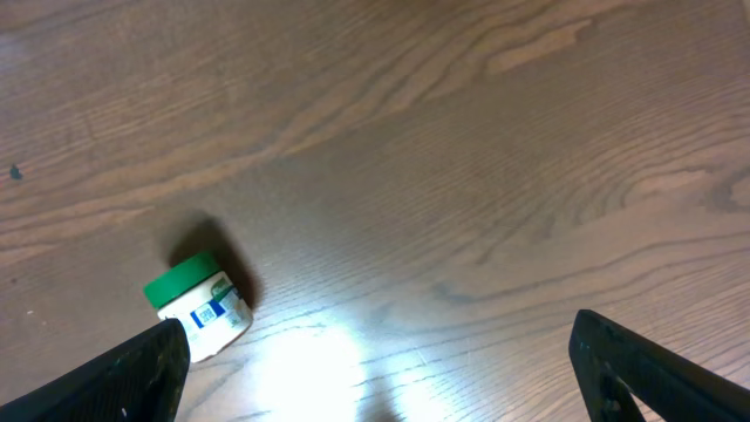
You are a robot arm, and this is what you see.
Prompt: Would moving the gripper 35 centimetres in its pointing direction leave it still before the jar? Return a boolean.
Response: False

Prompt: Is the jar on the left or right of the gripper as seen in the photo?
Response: Left.

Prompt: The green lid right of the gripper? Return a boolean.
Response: False

